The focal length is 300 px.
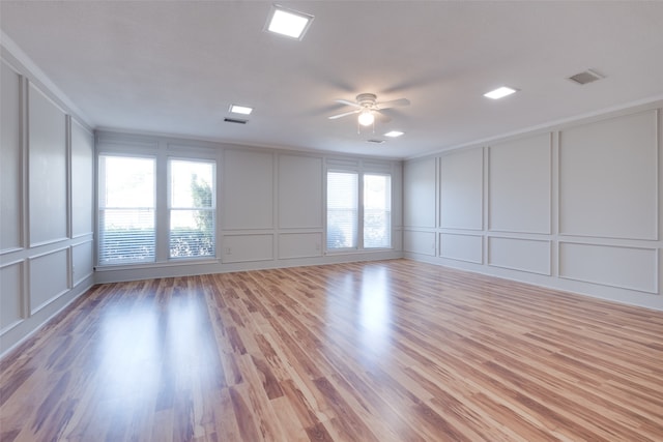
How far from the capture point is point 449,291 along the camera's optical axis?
15.5 feet

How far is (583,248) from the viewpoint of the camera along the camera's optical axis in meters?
4.59

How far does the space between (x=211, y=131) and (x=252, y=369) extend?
4438 millimetres

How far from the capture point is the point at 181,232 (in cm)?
586

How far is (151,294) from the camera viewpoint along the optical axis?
14.8ft

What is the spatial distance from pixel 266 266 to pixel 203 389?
4574 millimetres

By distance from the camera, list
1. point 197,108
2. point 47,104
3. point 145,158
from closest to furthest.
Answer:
point 47,104 → point 197,108 → point 145,158

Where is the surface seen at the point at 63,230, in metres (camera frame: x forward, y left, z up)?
(3.85, 3.41, -0.12)

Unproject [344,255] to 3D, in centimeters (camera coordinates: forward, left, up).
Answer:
(753, -32, -85)

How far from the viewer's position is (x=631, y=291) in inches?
161

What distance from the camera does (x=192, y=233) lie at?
5.95m

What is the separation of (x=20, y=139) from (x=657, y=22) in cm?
540

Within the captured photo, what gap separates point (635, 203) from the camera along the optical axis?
404cm

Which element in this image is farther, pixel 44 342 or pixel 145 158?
pixel 145 158

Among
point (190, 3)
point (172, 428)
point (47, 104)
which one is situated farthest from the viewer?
point (47, 104)

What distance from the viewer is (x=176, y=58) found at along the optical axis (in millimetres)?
2838

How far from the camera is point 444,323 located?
3324mm

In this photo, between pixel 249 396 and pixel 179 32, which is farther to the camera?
pixel 179 32

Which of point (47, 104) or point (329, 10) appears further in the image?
point (47, 104)

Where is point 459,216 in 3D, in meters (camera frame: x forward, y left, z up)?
(6.64, -2.81, 0.09)

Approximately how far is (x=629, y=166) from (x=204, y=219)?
6888mm

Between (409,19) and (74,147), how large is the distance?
4.57m

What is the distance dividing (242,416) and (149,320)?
7.37 ft
